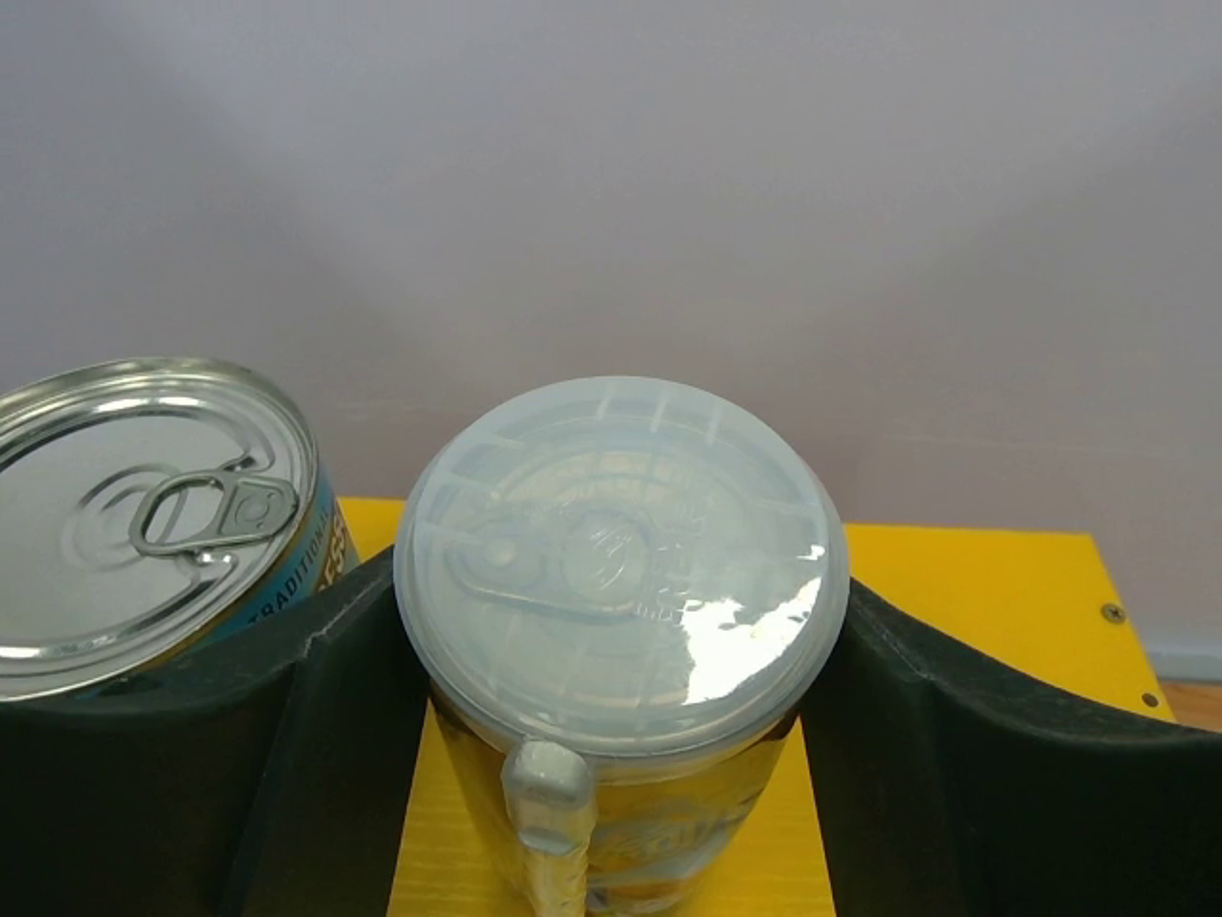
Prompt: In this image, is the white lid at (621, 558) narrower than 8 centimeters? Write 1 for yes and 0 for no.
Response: 1

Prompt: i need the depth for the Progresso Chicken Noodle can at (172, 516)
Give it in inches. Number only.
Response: 5.8

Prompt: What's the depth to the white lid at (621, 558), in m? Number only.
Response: 0.103

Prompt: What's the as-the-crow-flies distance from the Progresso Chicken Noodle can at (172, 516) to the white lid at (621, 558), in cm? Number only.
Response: 10.1

